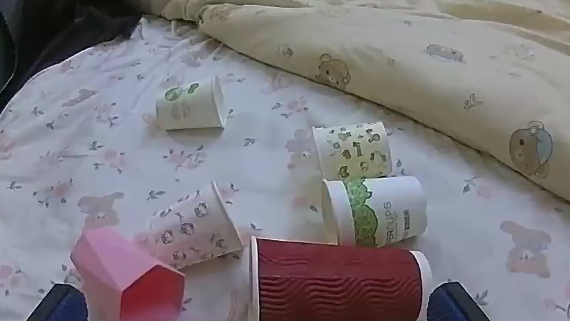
camera frame: the location of the red ribbed cup at <314, 295> relative to the leaf-print cup at <191, 105>, as left/right, up/down, forward/back distances?
4.6 in right, 6.3 in down, 10.2 in back
is the leaf-print cup at <191, 105> more than 1 in across
Write 1 for yes and 0 for no.
1
right or left: where does the leaf-print cup at <191, 105> have to go to get to the pale patterned cup at <352, 152>?
Right
If the red ribbed cup at <314, 295> were pushed to the pale patterned cup at <352, 152>, would it move closer to the viewer or farther from the viewer?
Farther
Vertically in the image, from the pale patterned cup at <352, 152> to the red ribbed cup at <314, 295>: up or down?
Down
